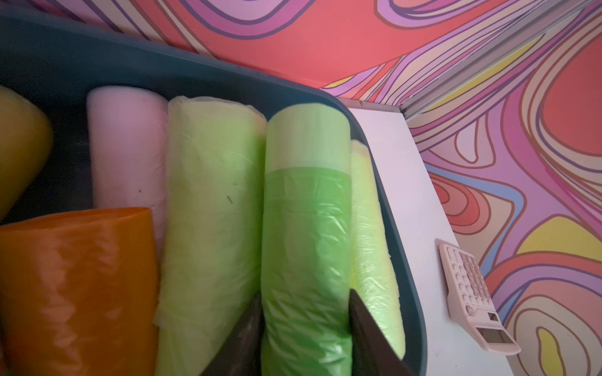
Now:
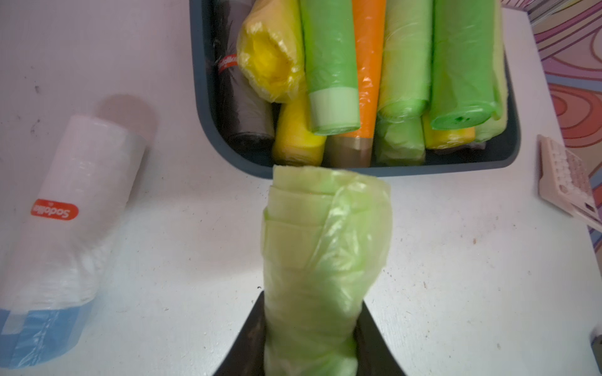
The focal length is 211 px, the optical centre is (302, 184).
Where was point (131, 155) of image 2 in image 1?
out of view
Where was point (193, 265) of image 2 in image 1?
out of view
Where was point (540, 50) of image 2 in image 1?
[417, 143]
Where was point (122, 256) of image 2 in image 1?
out of view
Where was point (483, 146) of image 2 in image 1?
hidden
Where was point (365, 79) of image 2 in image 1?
out of view
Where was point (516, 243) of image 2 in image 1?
out of view
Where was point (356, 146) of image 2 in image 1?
out of view
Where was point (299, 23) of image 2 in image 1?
out of view
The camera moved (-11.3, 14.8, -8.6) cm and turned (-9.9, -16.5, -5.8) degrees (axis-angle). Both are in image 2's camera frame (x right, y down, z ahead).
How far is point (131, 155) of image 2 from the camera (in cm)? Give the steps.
Match in image 1: out of view, so can't triangulate
Depth by eye ≈ 15.2 cm
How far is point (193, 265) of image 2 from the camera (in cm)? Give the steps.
Match in image 1: out of view, so can't triangulate
Depth by eye ≈ 18.8 cm
